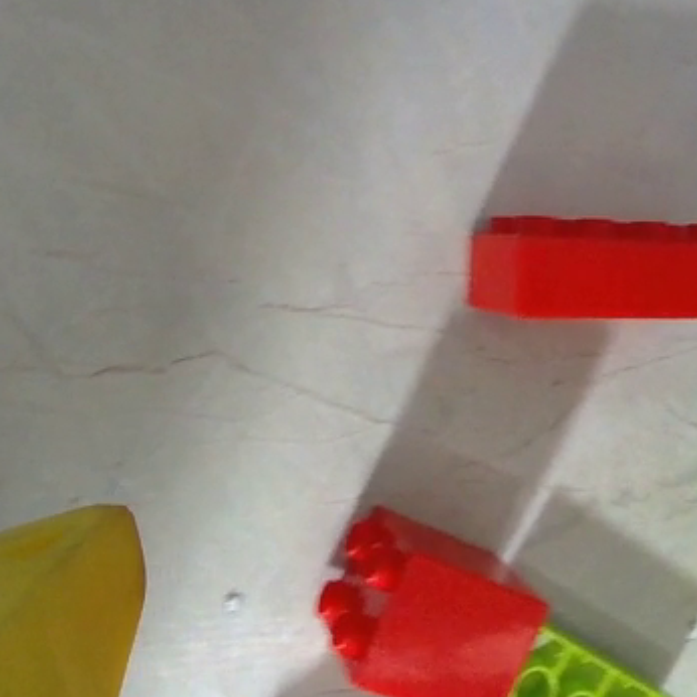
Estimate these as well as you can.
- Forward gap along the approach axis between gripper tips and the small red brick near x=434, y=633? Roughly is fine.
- 2 inches
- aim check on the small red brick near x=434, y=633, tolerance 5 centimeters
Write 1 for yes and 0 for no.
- 0
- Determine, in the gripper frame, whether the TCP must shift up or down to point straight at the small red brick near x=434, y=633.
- down
